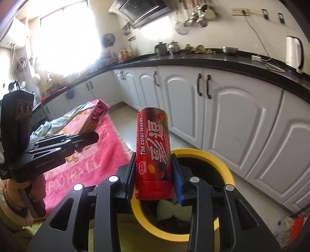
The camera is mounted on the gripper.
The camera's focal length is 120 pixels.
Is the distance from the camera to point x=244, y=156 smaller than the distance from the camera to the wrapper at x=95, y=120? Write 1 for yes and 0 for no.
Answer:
0
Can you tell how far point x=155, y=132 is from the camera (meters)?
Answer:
Roughly 0.110 meters from the viewpoint.
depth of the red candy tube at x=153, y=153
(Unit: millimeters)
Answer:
The red candy tube at x=153, y=153 sits about 99 millimeters away.
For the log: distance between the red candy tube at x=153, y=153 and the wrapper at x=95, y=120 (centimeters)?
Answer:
It's about 10.9 centimeters.
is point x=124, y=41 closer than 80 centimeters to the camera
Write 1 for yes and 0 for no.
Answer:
0
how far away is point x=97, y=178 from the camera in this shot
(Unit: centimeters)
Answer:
About 27.0 centimeters.
